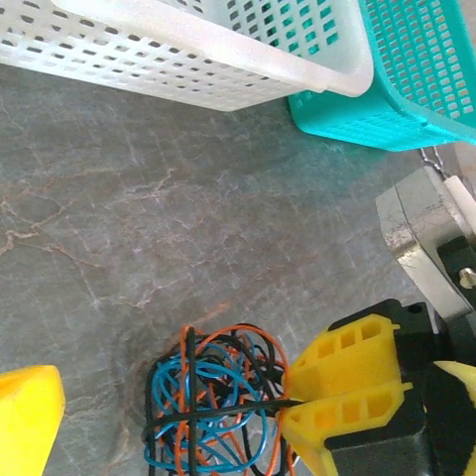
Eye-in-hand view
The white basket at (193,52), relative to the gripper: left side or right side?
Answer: Should be left.
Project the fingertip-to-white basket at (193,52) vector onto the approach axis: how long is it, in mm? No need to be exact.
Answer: Approximately 108 mm.
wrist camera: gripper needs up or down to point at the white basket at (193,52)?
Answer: The answer is up.
